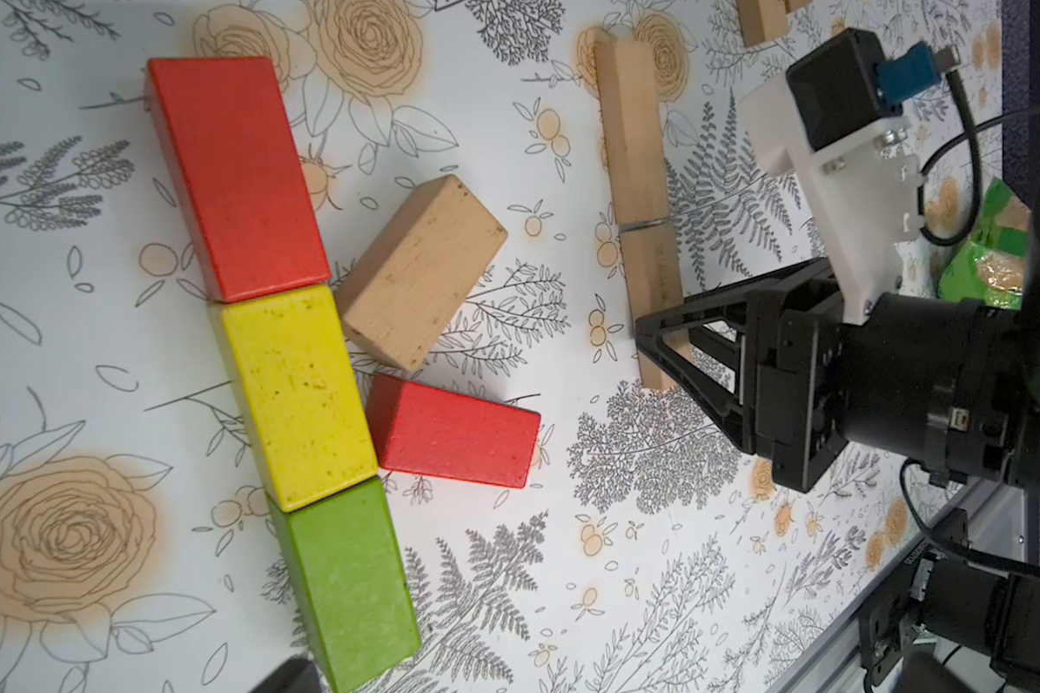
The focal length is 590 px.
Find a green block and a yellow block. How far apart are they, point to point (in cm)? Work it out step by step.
Green block: at (338, 541), depth ≈ 18.2 cm
Yellow block: at (279, 334), depth ≈ 16.9 cm
Gap across the image ≈ 6.1 cm
Depth gap = 18.2 − 16.9 = 1.3 cm
Distance = √(gap across the image² + depth gap²) = √(6.1² + 1.3²) = 6.2 cm
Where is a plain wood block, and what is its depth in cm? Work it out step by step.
Location: (425, 261)
Edge pixels: (363, 349), (472, 194)
Apparent size = √((472 − 363)² + (349 − 194)²) = 189 px
Physical size ≈ 6.1 cm
Distance = focal length × physical size / apparent size = 590 × 6.1 / 189 = 19.0 cm
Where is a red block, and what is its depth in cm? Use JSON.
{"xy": [216, 102], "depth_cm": 15.5}
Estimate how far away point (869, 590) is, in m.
0.478
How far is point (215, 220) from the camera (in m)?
0.157
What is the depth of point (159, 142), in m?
0.171
